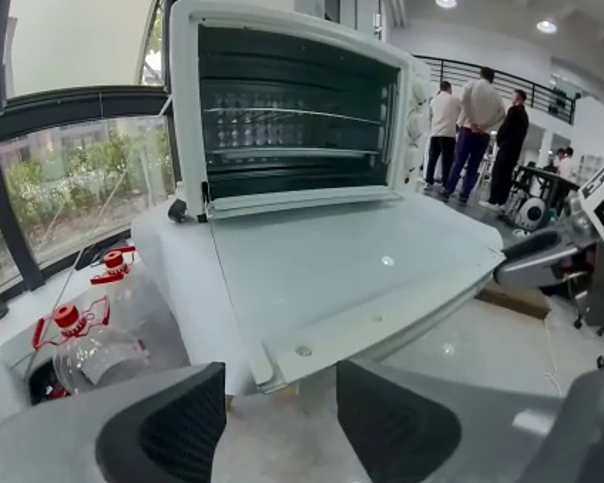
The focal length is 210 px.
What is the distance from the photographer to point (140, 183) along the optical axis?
104.4cm

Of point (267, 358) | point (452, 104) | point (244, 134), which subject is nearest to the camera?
point (267, 358)

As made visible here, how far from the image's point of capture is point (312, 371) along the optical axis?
10.7cm

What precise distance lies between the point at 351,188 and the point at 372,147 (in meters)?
0.103

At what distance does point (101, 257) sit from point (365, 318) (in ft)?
3.709

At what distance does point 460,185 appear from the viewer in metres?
2.778

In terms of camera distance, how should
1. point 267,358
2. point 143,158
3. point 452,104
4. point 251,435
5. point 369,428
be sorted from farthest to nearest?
1. point 452,104
2. point 143,158
3. point 251,435
4. point 267,358
5. point 369,428

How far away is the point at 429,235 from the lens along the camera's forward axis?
0.284 metres

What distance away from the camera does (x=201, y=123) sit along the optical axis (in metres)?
0.214

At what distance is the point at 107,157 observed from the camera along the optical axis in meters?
0.817

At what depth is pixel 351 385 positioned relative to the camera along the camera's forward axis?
7.9 centimetres

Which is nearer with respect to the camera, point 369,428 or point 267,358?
point 369,428

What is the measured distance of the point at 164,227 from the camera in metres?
0.271

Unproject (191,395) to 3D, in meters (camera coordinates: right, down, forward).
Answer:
(-0.036, 0.051, 0.056)

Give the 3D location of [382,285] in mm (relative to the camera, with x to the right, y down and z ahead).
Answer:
(69, 37, 176)

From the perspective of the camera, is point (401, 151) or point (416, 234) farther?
point (401, 151)

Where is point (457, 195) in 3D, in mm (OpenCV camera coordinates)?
(2380, -723, 2930)

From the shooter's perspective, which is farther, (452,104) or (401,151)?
(452,104)

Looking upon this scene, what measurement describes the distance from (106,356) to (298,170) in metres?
0.605

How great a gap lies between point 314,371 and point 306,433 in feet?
2.462

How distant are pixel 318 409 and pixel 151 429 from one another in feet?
2.770

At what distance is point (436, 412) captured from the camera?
0.043m

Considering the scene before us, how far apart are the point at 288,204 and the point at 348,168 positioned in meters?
0.166
